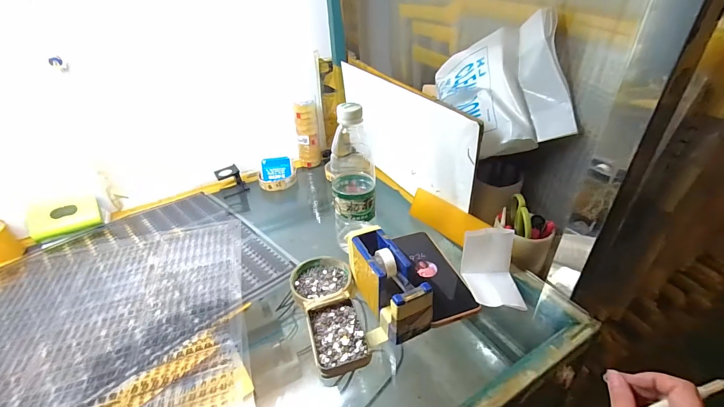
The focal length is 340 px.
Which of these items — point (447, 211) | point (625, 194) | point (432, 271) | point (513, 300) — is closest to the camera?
point (625, 194)

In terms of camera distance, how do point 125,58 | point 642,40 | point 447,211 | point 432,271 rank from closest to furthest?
point 642,40 < point 432,271 < point 447,211 < point 125,58

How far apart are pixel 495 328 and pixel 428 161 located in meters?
0.316

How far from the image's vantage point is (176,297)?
460 millimetres

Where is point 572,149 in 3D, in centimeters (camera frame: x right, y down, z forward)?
(29.0, -7.4, 46.4)

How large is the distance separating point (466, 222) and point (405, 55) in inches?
19.31

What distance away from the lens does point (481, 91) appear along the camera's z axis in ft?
1.633

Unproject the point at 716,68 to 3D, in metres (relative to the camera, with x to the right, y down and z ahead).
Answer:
(0.320, -0.122, 0.304)

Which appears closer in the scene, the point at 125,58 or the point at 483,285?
the point at 483,285

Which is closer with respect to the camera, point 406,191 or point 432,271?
point 432,271

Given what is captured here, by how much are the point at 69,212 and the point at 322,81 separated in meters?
0.555

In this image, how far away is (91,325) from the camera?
43.4 cm

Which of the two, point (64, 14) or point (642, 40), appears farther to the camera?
point (64, 14)

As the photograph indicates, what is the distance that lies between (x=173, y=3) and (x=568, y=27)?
0.827m

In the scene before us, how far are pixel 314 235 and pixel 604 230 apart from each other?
0.631 m

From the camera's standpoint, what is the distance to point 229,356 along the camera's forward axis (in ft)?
1.243

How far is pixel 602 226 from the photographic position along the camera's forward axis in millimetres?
375

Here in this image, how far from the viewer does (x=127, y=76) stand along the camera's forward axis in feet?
2.521

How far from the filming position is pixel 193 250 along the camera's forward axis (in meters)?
0.544

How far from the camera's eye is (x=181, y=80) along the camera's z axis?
0.878 metres

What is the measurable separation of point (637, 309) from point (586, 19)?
0.657m

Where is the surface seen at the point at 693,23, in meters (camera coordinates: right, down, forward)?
(0.255, -0.138, 0.258)

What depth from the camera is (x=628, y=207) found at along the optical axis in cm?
38.2
